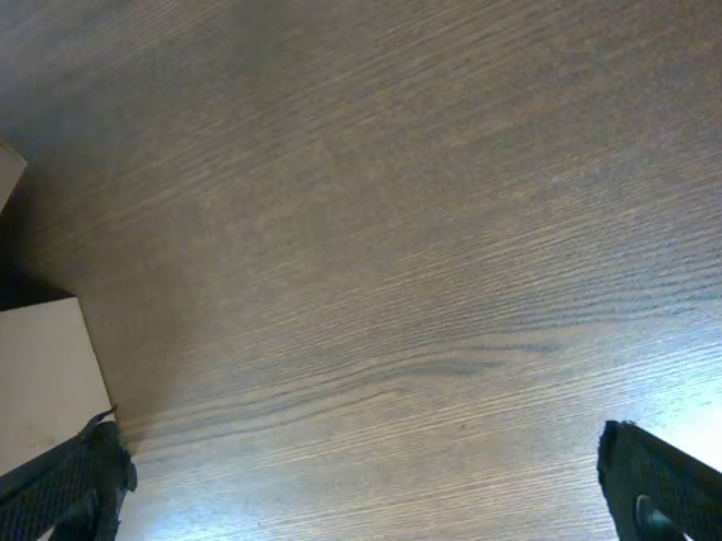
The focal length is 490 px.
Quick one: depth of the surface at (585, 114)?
0.273 m
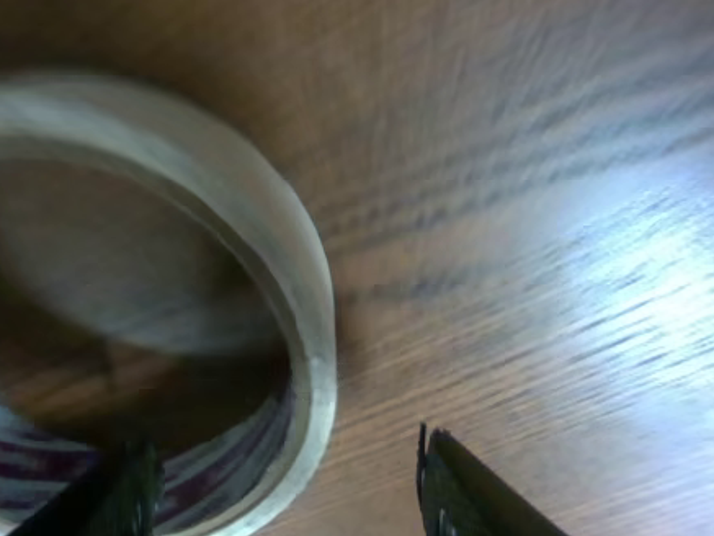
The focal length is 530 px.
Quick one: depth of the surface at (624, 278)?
0.110 m
